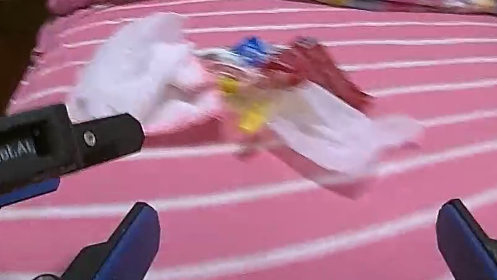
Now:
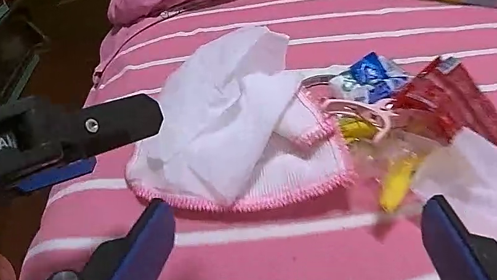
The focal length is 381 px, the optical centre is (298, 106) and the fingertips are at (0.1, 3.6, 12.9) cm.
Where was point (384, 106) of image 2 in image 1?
[256, 71]
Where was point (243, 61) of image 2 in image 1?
[155, 44]
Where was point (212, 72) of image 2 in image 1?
[130, 51]
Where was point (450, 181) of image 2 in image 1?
[297, 120]
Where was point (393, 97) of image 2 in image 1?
[264, 65]
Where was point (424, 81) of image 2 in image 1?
[287, 52]
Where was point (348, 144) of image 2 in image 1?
[225, 96]
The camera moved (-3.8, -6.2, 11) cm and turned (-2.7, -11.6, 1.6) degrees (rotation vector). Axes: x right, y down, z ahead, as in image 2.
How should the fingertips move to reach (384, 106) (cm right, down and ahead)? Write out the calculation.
In image 1: (256, 71)
Lens distortion: small
Without the rotation = (256, 71) rotated by (2.7, 11.6, -1.6) degrees = (332, 53)
Shift in y = 53 − 106 = -53 px
Pixels from centre = 53 − 106 = -53 px
Depth = (focal length × move down − pixels from centre × move ahead) ÷ shift = (381 × (-6.2) − (-53) × 11) ÷ (-53) = (-2362.2 − (-583)) ÷ (-53) = -1779.2 ÷ (-53) = 33.6 cm
Right of the camera = (x − centre x) × depth ÷ focal length = (384 − 298) × 33.6 ÷ 381 = 7.6 cm
Down from the camera = (y − centre y) × depth ÷ focal length = (106 − 106) × 33.6 ÷ 381 = 0.0 cm
From the fingertips = (right, down, depth) − fingertips = (7.6, 0.0, 33.6) − (0.1, 3.6, 12.9) = (7.5, -3.6, 20.7) cm
Between the fingers? no
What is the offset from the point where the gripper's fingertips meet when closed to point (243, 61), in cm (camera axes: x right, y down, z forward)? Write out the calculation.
In image 1: (155, 44)
Lens distortion: too large to triangulate
Depth ≈ 32.0 cm
Right of the camera = (x − centre x) × depth ÷ focal length = (243 − 298) × 32.0 ÷ 381 = -4.6 cm
Down from the camera = (y − centre y) × depth ÷ focal length = (61 − 106) × 32.0 ÷ 381 = -3.8 cm
From the fingertips = (right, down, depth) − fingertips = (-4.6, -3.8, 32.0) − (0.1, 3.6, 12.9) = (-4.7, -7.4, 19.1) cm
Between the fingers? no
